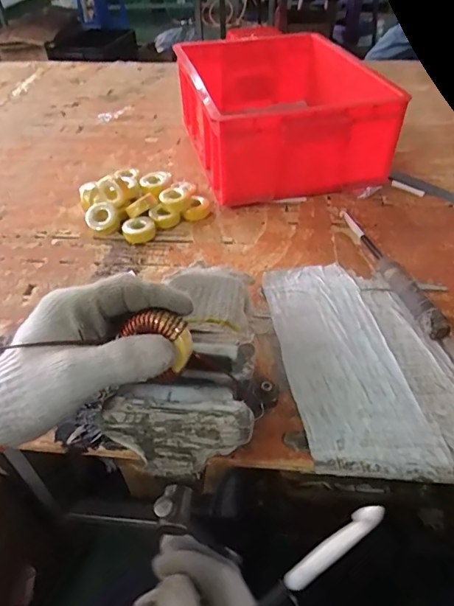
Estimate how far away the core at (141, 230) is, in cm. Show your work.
Endpoints: (121, 230), (156, 230)
True size ~ 5.3 cm
Apparent size = 156 - 121 = 35 px
Focal length ~ 450 px
Depth = focal length * true size / apparent size = 450 * 5.3 / 35 = 68.1 cm
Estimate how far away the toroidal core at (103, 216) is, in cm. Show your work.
Endpoints: (84, 218), (121, 218)
True size ~ 5.6 cm
Apparent size = 121 - 84 = 37 px
Depth = focal length * true size / apparent size = 450 * 5.6 / 37 = 68.1 cm
